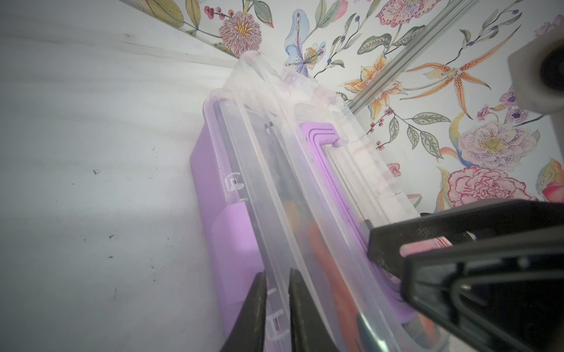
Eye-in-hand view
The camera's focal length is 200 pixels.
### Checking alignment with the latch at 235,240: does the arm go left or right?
Confirmed: left.

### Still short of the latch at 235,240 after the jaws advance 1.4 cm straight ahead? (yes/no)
yes

